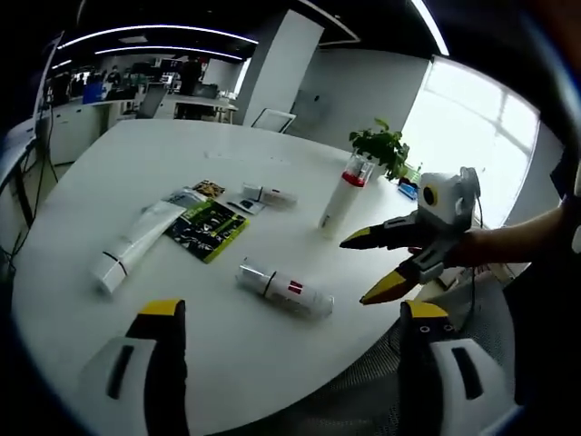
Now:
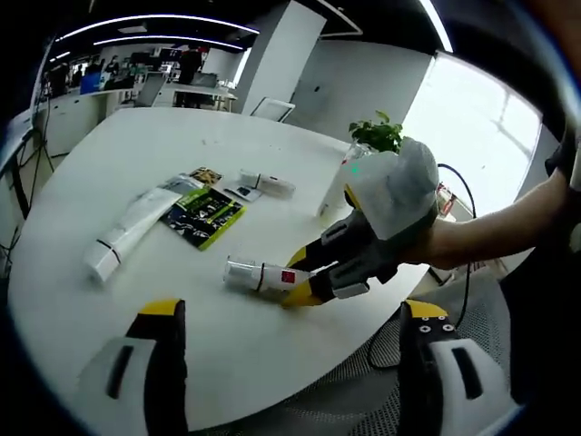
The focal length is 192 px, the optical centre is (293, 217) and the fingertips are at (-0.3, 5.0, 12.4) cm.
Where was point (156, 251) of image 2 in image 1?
[162, 263]
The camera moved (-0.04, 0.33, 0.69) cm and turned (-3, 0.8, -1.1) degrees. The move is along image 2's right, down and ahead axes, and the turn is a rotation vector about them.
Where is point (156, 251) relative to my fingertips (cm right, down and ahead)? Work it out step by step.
Same point in image 1: (162, 263)
Lens distortion: too large to triangulate
Depth ≈ 19.0 cm
Right of the camera ≈ -17.0 cm
Down from the camera ≈ 4.1 cm
Offset = (right, down, depth) - fingertips = (-17.0, 4.1, 19.0) - (-0.3, 5.0, 12.4) = (-16.7, -0.9, 6.6) cm
Between the fingers? no
